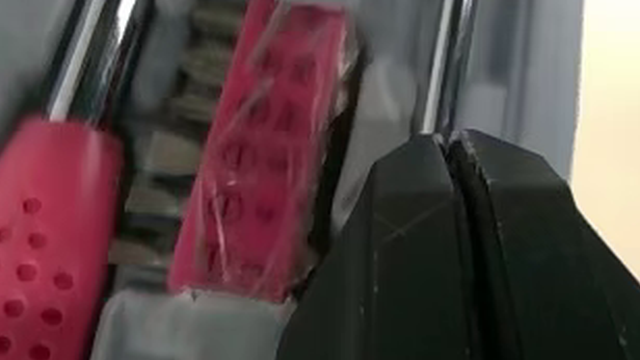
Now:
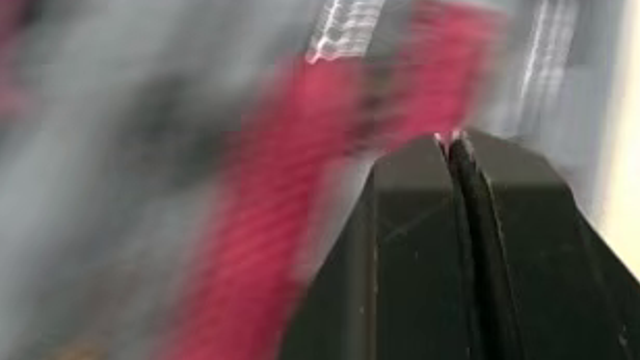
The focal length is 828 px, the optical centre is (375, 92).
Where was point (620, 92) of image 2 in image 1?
[570, 120]
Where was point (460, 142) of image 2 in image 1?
on the gripper
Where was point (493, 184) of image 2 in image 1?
on the gripper
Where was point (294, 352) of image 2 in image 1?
on the gripper
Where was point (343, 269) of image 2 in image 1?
on the gripper
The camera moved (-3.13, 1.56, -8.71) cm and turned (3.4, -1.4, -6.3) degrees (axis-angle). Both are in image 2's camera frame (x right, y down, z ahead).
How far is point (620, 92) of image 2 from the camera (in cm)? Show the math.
In image 1: (570, 120)
Lens distortion: small
Corrected for the turn = (570, 120) rotated by (-3.4, 1.4, 6.3) degrees = (585, 192)
Shift in y = 192 - 92 = 100 px
Pixels from centre = 192 - 92 = 100 px
Depth = (focal length * move down - pixels from centre * move ahead) / shift = (828 * 1.56 - 100 * (-8.71)) / 100 = (1291.68 - (-871)) / 100 = 2162.68 / 100 = 21.6 cm
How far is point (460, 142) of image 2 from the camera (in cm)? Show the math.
In image 1: it moves with the camera, so can't triangulate
Estimated depth ~ 9.1 cm
